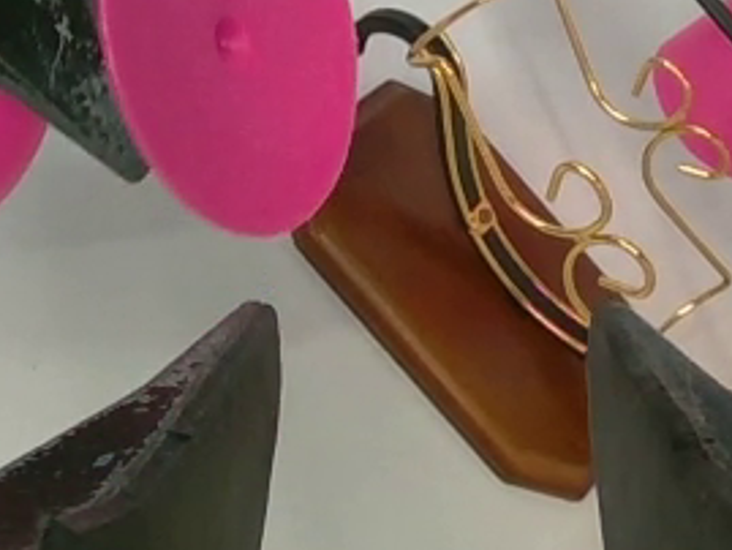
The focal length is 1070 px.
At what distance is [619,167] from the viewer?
63.4 centimetres

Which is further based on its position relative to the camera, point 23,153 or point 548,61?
point 548,61

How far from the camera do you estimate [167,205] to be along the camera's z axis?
1.538 feet

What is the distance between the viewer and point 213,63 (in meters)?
0.19

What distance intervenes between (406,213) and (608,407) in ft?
1.30

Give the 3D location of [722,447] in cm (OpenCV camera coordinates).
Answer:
(3.1, 1.5, 9.2)

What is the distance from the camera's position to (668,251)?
626mm

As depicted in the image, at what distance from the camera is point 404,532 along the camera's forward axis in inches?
18.28

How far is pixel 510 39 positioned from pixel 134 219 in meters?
0.28

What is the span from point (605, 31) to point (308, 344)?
13.26 inches

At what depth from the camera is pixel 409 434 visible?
48.6 cm

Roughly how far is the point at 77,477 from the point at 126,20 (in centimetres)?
10.2

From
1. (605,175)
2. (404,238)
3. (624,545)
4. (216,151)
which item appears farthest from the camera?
(605,175)

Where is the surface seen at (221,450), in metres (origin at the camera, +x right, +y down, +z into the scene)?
(-0.014, 0.017, 0.106)

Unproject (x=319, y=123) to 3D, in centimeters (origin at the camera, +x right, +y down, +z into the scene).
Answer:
(-0.9, -3.1, 21.7)

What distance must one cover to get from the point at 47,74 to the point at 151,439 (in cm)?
13.0

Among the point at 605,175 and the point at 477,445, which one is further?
the point at 605,175

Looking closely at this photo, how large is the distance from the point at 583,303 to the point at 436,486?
11.8 centimetres

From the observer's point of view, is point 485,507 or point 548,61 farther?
point 548,61

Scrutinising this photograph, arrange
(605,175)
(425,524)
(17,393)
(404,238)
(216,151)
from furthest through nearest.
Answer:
1. (605,175)
2. (404,238)
3. (425,524)
4. (17,393)
5. (216,151)

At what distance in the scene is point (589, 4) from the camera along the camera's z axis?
27.15 inches

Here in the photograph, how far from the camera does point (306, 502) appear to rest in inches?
17.61

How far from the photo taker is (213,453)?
0.10m
